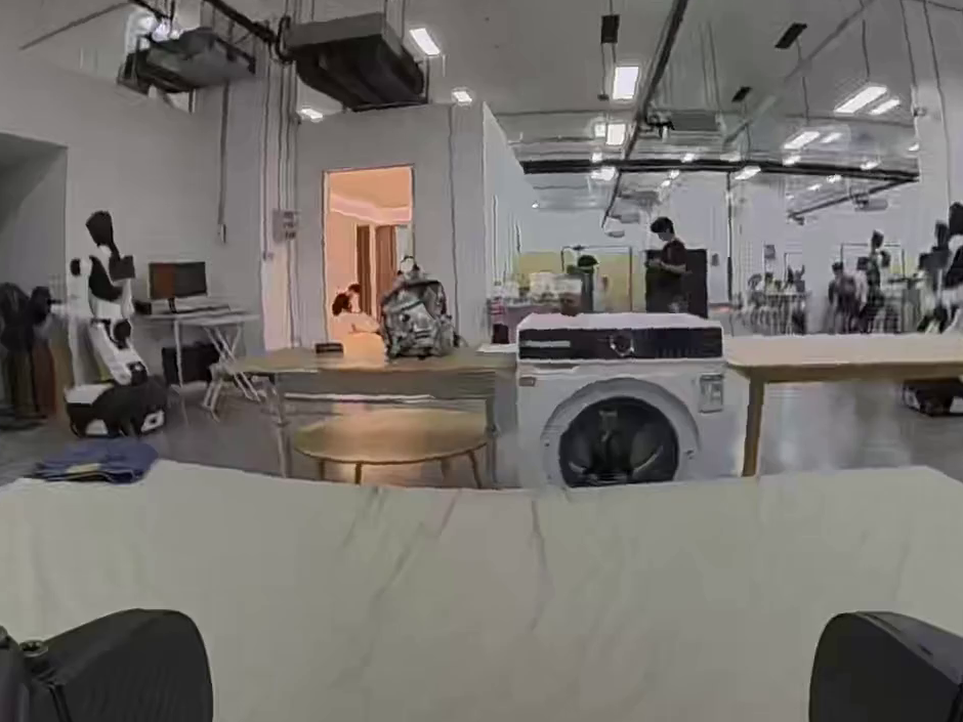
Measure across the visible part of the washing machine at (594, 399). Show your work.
Physical size ≈ 63.1 cm
Edges: (516, 401), (735, 398)
Size in pixels = sqrt((735 - 516)^2 + (401 - 398)^2) = 219 px
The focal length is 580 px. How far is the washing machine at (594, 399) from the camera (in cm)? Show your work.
Distance = focal length * physical size / size in pixels = 580 * 63.1 / 219 = 167.1 cm
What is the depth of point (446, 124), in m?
6.556
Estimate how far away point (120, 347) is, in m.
3.512
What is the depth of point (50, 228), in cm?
418.7
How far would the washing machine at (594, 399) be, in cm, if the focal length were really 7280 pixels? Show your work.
Distance = focal length * physical size / size in pixels = 7280 * 63.1 / 219 = 2097.6 cm
